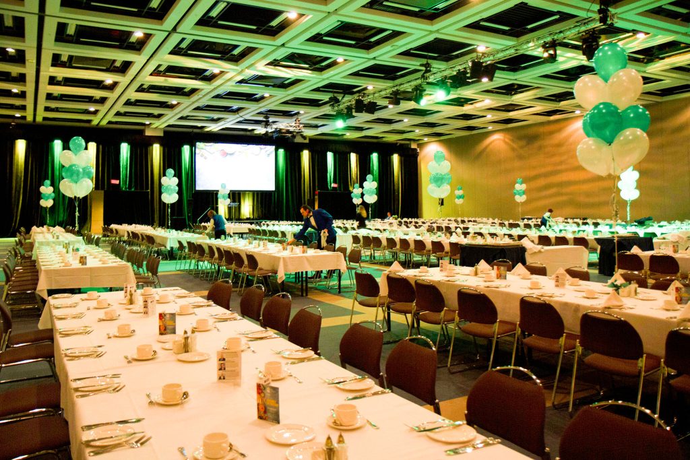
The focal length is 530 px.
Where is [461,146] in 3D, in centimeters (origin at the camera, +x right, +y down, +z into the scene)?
(566, -405, 2584)

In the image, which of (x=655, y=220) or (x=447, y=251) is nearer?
(x=447, y=251)

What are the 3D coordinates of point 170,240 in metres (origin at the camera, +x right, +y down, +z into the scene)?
(-4.70, 0.27, 14.39)

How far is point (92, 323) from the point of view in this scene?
378cm

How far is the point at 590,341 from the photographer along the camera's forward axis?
12.0 ft

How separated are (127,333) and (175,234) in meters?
12.4

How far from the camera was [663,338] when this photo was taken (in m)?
3.66

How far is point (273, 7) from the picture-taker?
29.6 ft

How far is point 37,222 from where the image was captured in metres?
20.6

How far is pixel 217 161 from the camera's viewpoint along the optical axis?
2322cm

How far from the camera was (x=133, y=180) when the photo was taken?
2184cm

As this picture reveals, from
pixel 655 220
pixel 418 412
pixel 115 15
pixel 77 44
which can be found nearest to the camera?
pixel 418 412

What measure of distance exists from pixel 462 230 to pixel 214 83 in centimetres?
861

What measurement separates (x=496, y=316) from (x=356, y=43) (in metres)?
8.40

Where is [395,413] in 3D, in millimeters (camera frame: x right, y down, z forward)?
(196, 717, 2086)

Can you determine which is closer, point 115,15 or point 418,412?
point 418,412

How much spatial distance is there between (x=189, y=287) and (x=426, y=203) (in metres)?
19.9

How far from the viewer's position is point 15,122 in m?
19.8

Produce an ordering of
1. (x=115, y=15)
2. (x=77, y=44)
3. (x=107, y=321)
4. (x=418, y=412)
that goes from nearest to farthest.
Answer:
(x=418, y=412), (x=107, y=321), (x=115, y=15), (x=77, y=44)

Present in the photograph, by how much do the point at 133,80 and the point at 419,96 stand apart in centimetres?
745

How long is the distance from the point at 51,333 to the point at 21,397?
68.6 inches

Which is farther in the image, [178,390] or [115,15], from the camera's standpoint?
[115,15]

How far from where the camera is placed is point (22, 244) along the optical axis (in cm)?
1420
